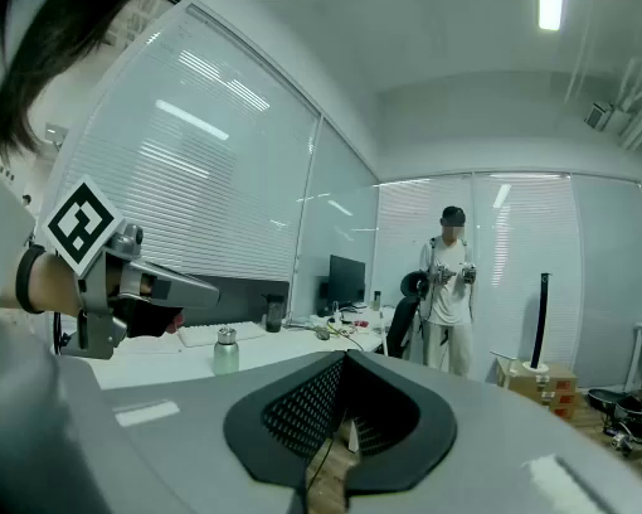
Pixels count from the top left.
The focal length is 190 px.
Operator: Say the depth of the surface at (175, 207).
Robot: 707 mm
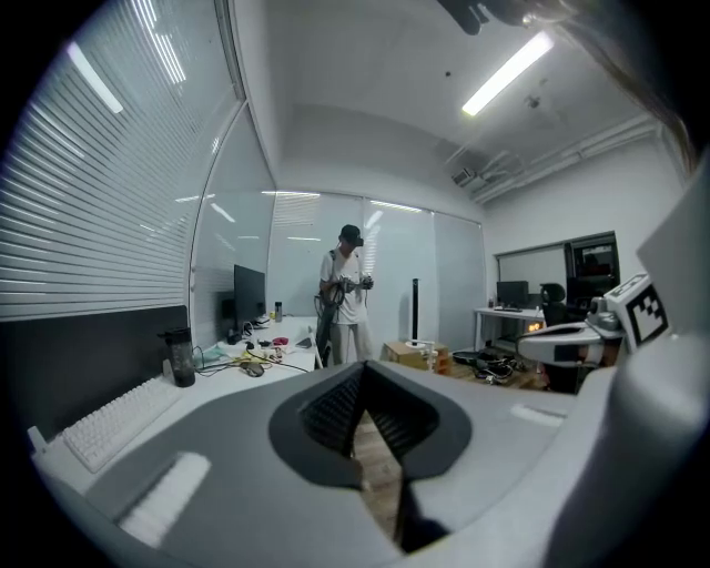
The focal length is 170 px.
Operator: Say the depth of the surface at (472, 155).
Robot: 2420 mm
